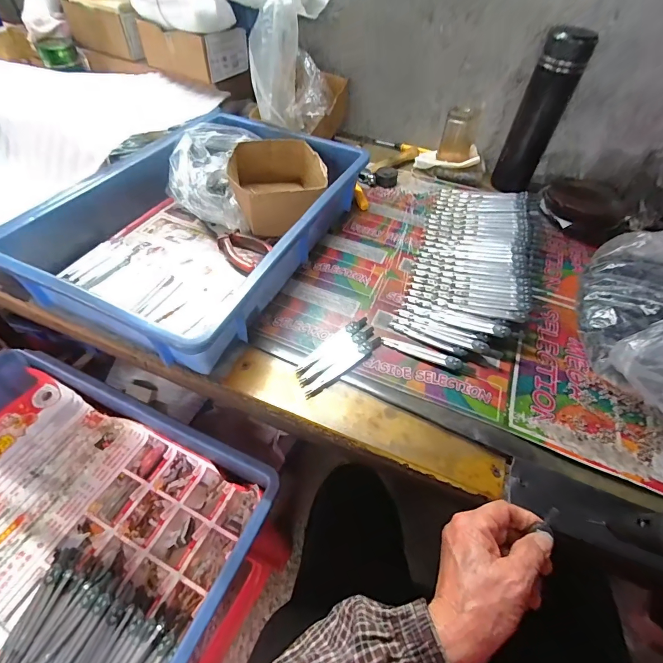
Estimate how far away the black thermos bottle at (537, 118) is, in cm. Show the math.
Edges: (577, 27), (502, 191)
Physical span ≈ 29.7 cm
Apparent span = √((577 - 502)² + (191 - 27)²) = 180 px
Focal length ≈ 370 px
Depth = focal length × physical span / apparent span = 370 × 29.7 / 180 = 61.0 cm
